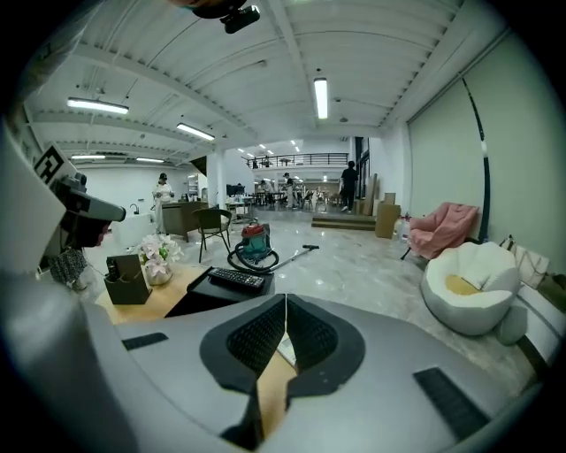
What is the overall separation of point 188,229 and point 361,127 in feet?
16.09

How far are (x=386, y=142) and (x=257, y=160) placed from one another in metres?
4.71

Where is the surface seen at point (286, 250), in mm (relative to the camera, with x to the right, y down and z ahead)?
(10, 336, 1958)

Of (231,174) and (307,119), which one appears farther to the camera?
(231,174)

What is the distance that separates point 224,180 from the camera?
464.0 centimetres

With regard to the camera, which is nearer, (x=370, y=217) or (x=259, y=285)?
(x=259, y=285)

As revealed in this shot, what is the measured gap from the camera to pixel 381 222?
247.6cm

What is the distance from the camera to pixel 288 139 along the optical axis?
142.69 inches

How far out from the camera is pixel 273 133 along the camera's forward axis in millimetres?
3671

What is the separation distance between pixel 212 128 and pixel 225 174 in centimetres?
186.6

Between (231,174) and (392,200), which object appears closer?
(392,200)

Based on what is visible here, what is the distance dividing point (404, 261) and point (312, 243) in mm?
1439

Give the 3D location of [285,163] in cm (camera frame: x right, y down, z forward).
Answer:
(-0.8, -272.3, 527.7)

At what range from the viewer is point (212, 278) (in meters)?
0.40

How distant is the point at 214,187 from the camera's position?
16.334ft

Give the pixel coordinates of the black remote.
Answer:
(234, 278)

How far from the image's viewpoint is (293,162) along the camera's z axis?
5118 mm

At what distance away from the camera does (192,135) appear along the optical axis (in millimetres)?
3237
